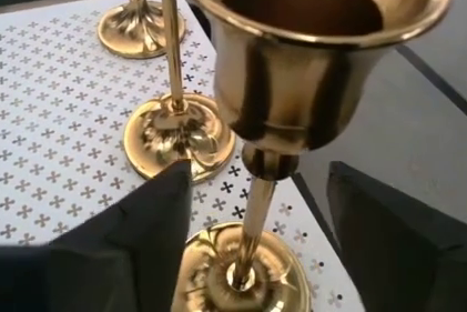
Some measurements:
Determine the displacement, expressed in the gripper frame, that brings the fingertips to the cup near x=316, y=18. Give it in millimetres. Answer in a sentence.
Expressed in the hand's own frame, the displacement to the cup near x=316, y=18 is 5 millimeters to the right, 49 millimeters up and 31 millimeters back.
